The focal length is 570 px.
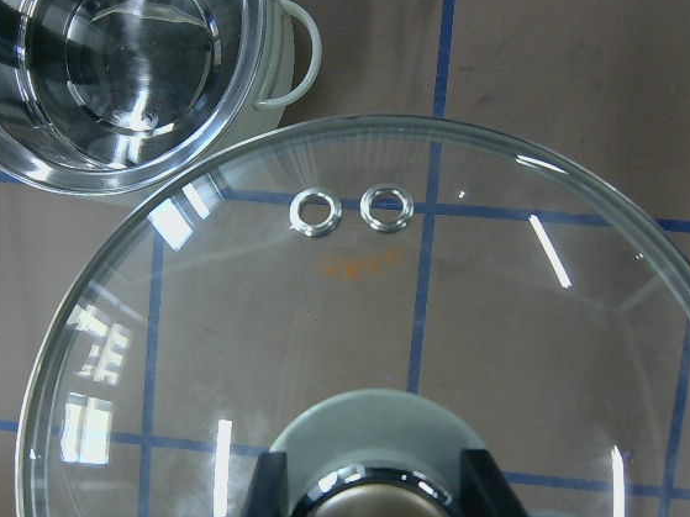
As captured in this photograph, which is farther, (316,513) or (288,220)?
(288,220)

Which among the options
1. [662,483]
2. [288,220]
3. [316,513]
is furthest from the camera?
[662,483]

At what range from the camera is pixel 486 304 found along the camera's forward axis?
497 mm

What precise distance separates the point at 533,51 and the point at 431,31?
0.289 ft

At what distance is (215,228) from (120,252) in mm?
36

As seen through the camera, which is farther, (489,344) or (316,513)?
(489,344)

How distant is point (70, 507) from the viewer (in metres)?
0.203

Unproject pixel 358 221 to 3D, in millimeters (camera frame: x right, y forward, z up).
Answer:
(6, 233, 15)

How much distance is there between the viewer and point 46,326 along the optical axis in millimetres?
529

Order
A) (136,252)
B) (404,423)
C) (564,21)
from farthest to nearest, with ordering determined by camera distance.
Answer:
(564,21)
(136,252)
(404,423)

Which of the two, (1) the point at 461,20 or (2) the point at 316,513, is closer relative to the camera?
(2) the point at 316,513

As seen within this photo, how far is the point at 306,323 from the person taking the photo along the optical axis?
16.70 inches

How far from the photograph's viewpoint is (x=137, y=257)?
0.681 feet

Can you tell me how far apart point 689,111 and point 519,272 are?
196 millimetres

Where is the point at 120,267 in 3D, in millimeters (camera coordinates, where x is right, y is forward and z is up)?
(-82, 206, -3)

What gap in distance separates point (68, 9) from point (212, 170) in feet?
1.150

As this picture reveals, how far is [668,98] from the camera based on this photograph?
486 millimetres

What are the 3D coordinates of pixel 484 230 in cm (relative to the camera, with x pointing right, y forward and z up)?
(11.8, 48.7, 2.4)

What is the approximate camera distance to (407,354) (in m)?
0.501

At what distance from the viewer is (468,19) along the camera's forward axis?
1.606ft

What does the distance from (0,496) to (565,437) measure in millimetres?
537

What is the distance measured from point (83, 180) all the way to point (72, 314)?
21.6 cm

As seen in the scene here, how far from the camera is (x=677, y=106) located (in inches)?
19.13
